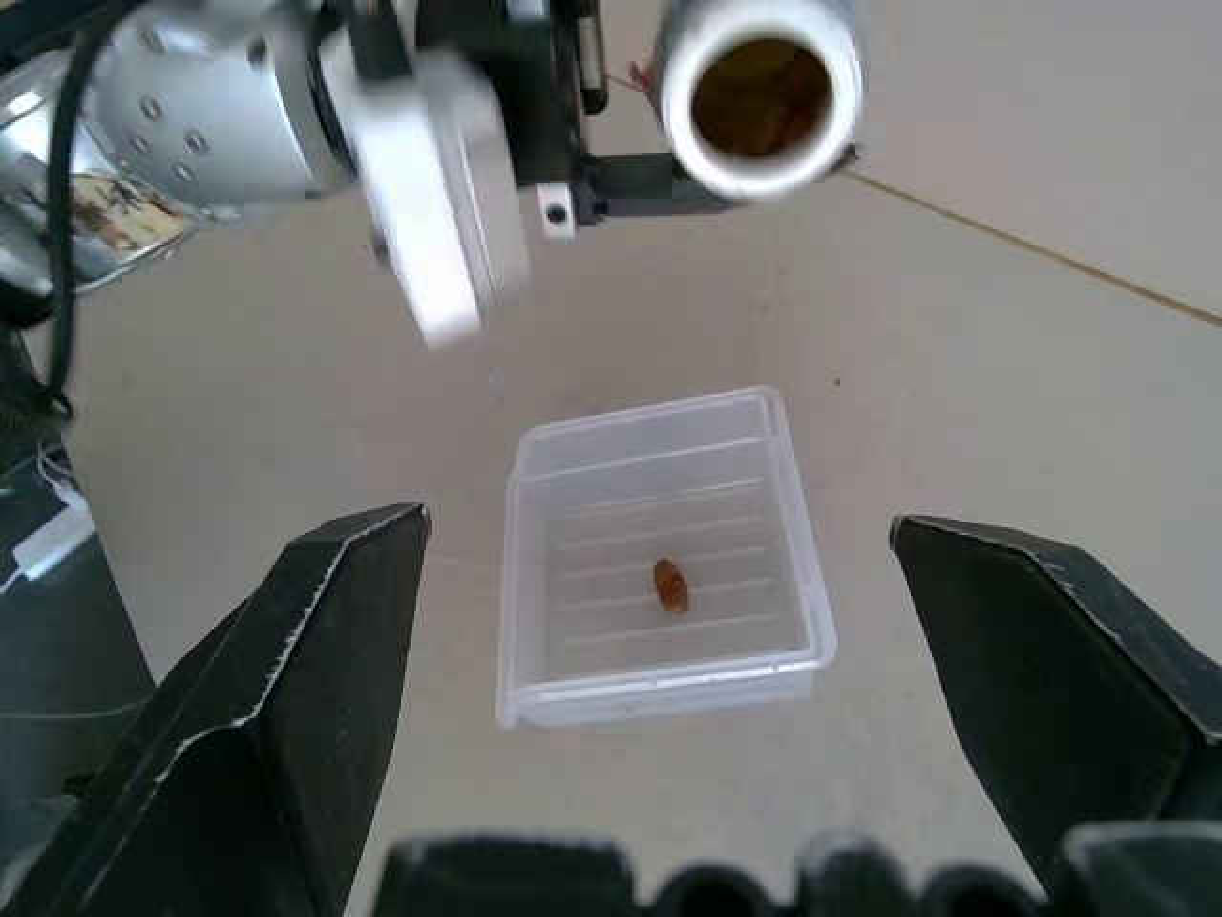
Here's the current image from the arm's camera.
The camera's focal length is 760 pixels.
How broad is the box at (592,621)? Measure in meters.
About 0.110 m.

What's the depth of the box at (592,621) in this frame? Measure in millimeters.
The camera is 269 mm from the box at (592,621).

